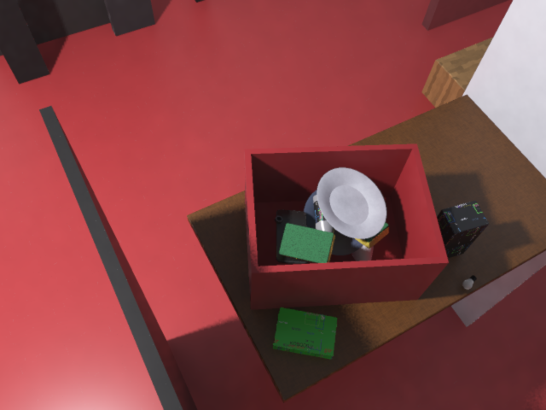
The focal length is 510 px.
Is the plate at (351, 203) less than 3 m from the camera? Yes or no?
Yes.
Is the surface at (343, 140) less than 2 m from the camera? Yes or no?
No.
Is the sponge at (307, 243) less than 2.5 m from the camera? Yes or no?
Yes.
Is the box at (305, 333) less than 2 m from the camera? Yes or no?
Yes.
